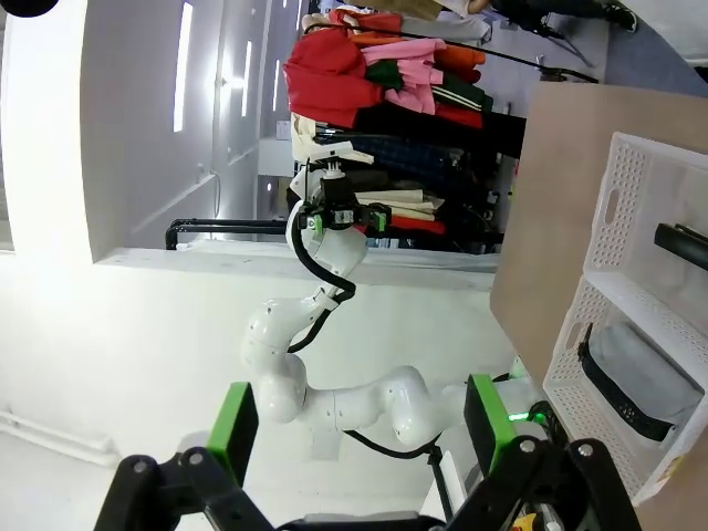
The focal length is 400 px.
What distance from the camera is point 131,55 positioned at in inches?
73.33

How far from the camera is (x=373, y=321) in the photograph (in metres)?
2.029

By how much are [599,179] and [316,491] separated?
9.044ft

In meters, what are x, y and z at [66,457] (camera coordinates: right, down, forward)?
(-2.390, 1.536, 2.455)

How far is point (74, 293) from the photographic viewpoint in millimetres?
1890

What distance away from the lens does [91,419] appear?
228.4cm

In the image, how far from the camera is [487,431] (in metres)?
0.107

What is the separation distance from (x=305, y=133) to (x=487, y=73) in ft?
6.565

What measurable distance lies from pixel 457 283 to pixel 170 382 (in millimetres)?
1726

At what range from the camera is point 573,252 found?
2.176 ft

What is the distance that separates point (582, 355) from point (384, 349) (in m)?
1.646

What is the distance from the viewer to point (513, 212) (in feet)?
3.004

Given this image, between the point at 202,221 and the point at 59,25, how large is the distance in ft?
4.593

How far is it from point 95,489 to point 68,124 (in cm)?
257.8

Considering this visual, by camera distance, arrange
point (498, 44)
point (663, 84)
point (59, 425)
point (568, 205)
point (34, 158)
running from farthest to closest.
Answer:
point (498, 44) → point (59, 425) → point (34, 158) → point (663, 84) → point (568, 205)

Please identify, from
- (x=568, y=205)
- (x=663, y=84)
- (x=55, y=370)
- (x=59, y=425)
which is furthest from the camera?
(x=59, y=425)

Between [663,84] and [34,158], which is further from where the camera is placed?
[34,158]

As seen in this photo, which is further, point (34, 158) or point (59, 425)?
point (59, 425)

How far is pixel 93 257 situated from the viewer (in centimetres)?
185.7

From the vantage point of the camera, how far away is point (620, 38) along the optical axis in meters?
1.379

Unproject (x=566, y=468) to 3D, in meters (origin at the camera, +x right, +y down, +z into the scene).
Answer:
(0.055, 0.051, 0.086)

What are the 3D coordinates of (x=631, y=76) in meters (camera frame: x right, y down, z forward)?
(1.255, -0.888, 1.358)

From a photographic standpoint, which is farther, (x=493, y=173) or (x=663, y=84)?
(x=493, y=173)
